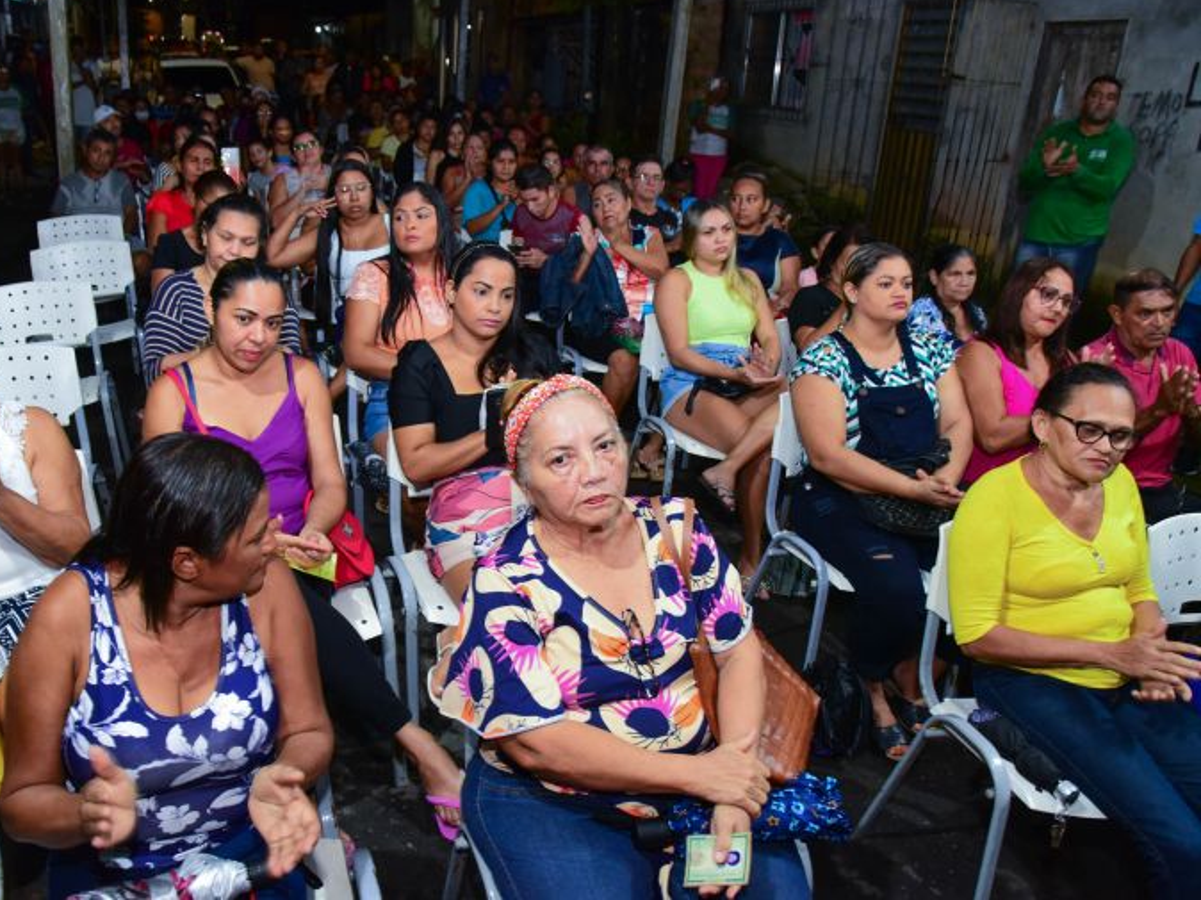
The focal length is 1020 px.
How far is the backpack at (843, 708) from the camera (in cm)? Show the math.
Endpoints: (835, 656), (841, 759)
Real span ≈ 32.4 cm
Span in pixels = √((841 - 835)² + (759 - 656)²) = 103 px
Distance from the camera = focal length × real span / span in pixels = 1020 × 32.4 / 103 = 320.9 cm
